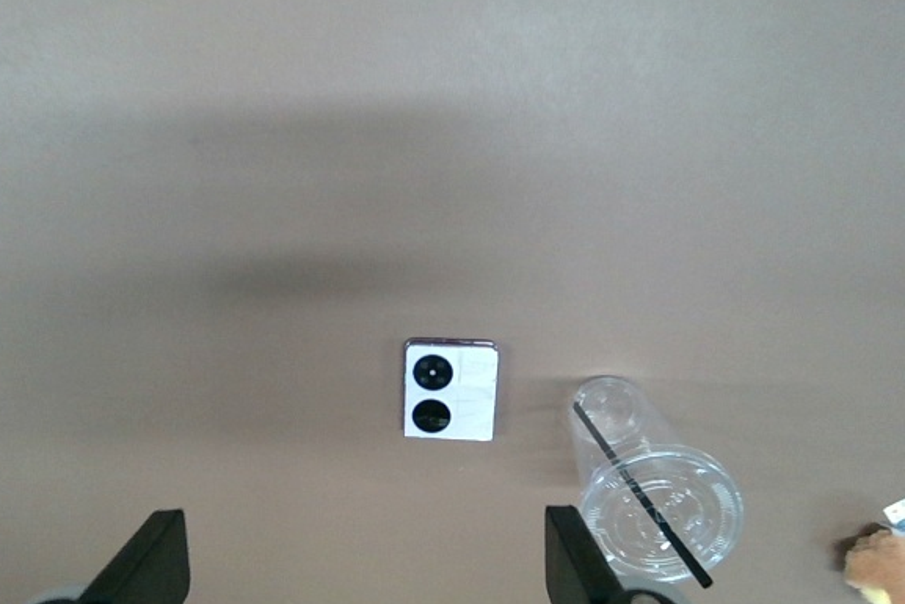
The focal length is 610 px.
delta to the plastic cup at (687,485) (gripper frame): right by 18.6 cm / down by 8.1 cm / forward by 19.8 cm
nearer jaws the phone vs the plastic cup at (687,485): the plastic cup
